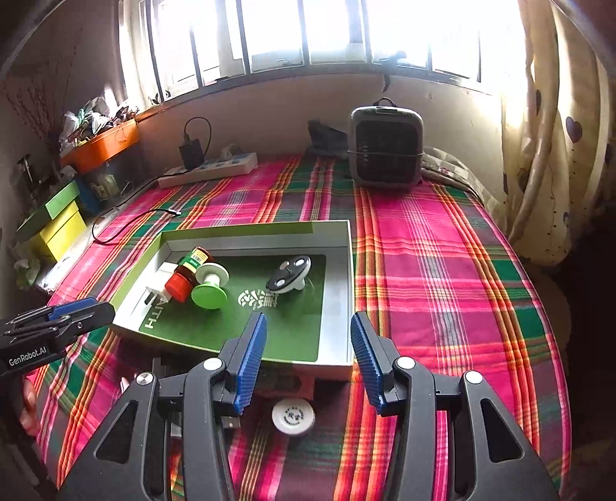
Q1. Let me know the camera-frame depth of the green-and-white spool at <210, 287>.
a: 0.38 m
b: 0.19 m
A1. b

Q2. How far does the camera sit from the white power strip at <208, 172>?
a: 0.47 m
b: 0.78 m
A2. a

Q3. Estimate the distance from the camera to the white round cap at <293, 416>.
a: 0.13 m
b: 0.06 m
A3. a

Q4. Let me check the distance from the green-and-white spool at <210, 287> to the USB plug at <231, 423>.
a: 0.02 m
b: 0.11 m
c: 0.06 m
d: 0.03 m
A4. b

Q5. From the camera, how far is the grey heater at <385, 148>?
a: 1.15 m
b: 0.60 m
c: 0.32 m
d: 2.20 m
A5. c

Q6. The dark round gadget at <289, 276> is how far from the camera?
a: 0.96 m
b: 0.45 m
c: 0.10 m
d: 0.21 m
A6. d

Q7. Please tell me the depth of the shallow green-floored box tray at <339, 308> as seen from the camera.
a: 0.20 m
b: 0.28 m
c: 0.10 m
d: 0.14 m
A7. a

